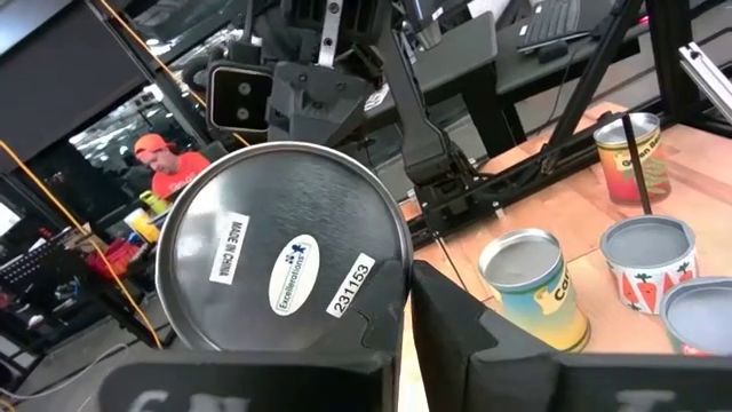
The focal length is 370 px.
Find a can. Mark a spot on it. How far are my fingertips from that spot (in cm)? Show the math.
Where the fingertips would meet: pixel (403, 274), depth: about 11.0 cm
Can: pixel (530, 282), depth: about 27.8 cm
Ahead = object depth - fingertip depth = 27.8 - 11.0 = 16.8 cm
Right of the fingertips: about 11.1 cm
Down from the fingertips: about 3.5 cm
Straight-line distance = sqrt(ahead^2 + right^2 + down^2) = sqrt(16.8^2 + 11.1^2 + 3.5^2) = 20.4 cm
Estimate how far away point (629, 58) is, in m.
0.883
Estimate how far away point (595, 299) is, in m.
0.347
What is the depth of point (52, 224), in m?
1.835
